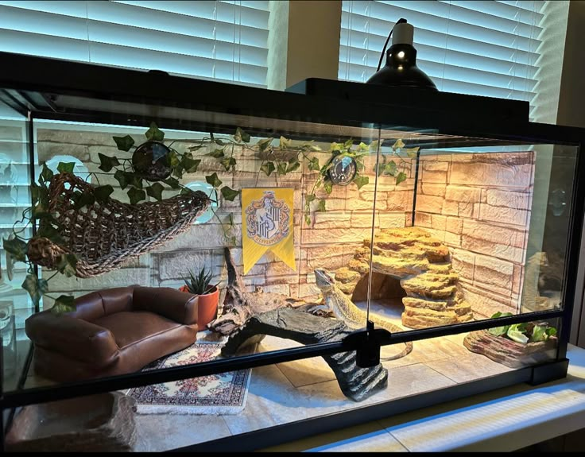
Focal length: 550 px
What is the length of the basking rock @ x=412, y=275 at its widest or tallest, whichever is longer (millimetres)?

355 millimetres

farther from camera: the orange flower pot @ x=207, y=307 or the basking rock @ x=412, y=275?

the basking rock

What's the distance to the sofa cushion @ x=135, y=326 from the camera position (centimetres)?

114.6 centimetres

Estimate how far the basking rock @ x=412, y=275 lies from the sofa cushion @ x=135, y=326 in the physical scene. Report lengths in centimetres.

76.3 centimetres

